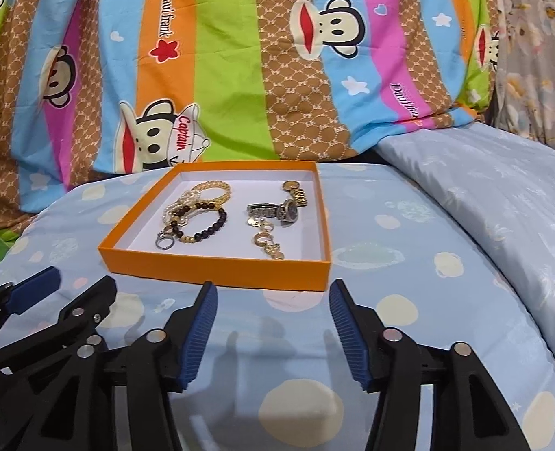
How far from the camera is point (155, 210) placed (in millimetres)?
291

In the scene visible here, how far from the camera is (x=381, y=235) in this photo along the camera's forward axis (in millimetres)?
246

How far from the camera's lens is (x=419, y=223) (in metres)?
0.262

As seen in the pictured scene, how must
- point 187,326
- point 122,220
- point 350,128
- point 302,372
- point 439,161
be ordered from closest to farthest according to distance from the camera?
1. point 187,326
2. point 302,372
3. point 122,220
4. point 439,161
5. point 350,128

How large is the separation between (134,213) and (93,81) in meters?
0.489

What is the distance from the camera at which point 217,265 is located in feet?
0.601

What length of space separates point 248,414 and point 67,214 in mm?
388

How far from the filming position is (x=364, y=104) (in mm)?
469

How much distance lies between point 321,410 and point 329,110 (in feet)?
1.644

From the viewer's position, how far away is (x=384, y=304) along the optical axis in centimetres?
17.6

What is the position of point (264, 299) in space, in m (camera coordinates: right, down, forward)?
(-0.010, 0.056, 0.185)

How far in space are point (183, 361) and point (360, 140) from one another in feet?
1.490

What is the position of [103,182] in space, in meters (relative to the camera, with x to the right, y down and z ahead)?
(-0.321, -0.080, 0.381)

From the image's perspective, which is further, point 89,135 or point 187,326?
point 89,135

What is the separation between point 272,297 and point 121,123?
1.630 feet

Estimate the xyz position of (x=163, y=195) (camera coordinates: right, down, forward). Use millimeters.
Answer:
(-152, -40, 311)

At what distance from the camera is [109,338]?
0.147m

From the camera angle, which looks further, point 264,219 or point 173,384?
point 264,219

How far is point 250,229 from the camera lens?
26.3 centimetres

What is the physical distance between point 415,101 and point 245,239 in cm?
54.8

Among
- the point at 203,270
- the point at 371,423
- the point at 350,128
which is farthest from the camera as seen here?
the point at 350,128

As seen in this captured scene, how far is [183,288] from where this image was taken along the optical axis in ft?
0.630

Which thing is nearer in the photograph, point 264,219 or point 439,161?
point 264,219
